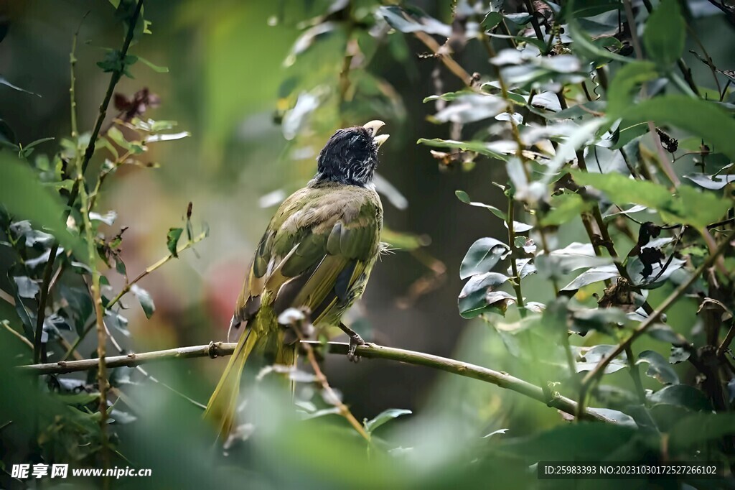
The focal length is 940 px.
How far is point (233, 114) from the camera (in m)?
0.670
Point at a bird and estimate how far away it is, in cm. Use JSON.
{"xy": [307, 261], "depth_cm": 56.2}
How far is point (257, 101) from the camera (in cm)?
67.3
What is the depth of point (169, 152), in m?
0.663
